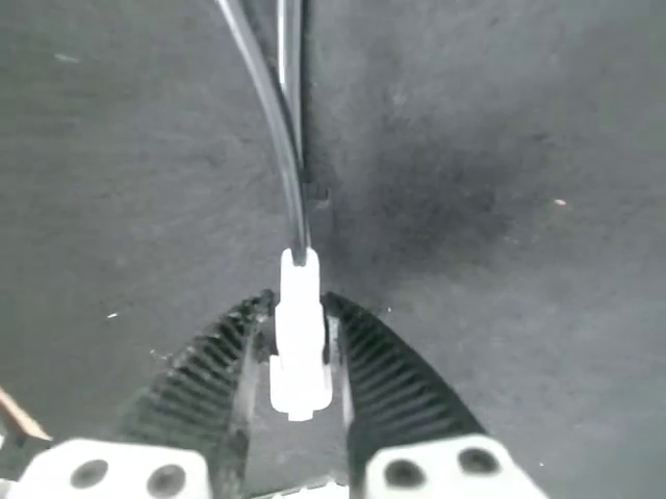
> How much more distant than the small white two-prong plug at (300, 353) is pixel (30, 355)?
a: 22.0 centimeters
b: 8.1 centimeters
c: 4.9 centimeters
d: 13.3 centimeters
c: 4.9 centimeters
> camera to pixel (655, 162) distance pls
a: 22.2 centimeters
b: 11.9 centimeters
b: 11.9 centimeters
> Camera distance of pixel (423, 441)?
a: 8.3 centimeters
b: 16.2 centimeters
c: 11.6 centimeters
a: 8.3 centimeters
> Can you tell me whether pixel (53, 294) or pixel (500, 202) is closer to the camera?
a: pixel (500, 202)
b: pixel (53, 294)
a: pixel (500, 202)
